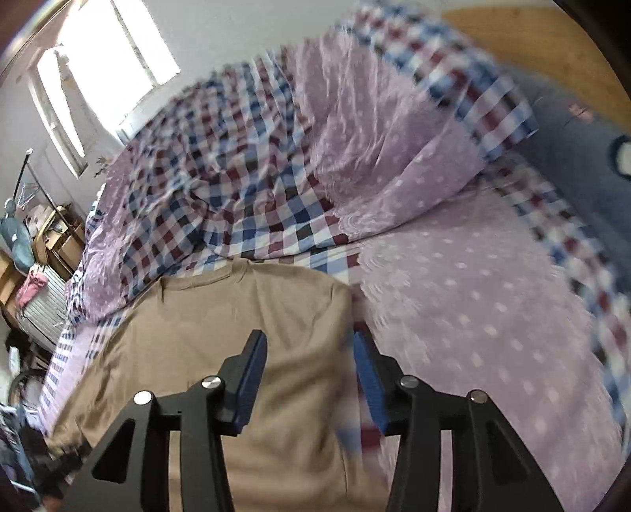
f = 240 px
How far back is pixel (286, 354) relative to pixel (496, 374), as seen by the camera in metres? 0.072 m
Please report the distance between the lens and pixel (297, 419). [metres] 0.162 m
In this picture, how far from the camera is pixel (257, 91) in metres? 0.444 m
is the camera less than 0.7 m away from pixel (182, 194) yep
